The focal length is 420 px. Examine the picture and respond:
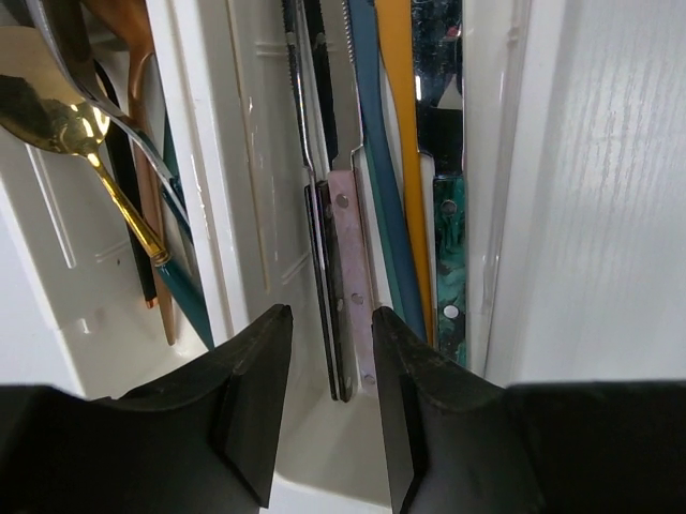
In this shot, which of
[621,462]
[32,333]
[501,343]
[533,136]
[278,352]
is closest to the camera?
[621,462]

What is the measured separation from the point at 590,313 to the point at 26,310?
1.134 ft

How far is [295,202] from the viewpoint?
17.3 centimetres

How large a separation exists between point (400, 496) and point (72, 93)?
17.1 cm

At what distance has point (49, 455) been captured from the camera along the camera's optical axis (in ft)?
0.119

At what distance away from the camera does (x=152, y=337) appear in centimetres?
23.8

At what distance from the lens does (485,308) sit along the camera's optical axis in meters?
0.178

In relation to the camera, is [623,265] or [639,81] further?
[623,265]

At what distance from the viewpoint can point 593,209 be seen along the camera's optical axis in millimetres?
154

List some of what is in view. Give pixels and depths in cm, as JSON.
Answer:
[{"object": "riveted black-and-silver knife", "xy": [330, 281], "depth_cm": 18.2}, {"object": "gold spoon", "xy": [55, 117], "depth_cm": 15.5}]

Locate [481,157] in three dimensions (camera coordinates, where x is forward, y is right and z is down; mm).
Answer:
(153, 50, -38)

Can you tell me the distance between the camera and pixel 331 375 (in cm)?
20.8

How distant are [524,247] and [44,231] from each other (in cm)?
19.7

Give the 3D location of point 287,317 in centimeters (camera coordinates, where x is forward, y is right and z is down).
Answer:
(14.4, -2.0, 1.9)

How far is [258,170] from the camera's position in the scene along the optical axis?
0.144 m

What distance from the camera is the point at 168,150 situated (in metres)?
0.170

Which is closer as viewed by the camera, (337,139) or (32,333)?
(337,139)

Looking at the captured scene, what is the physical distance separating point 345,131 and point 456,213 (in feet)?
0.174
